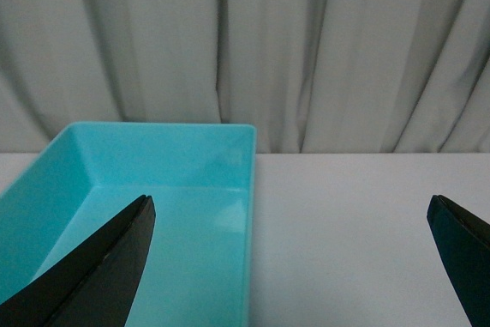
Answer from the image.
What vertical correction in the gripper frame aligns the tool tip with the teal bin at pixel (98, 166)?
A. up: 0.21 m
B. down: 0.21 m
B. down: 0.21 m
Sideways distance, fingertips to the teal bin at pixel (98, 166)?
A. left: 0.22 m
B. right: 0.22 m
A. left: 0.22 m
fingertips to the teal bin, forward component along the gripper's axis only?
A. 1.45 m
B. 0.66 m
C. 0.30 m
C. 0.30 m
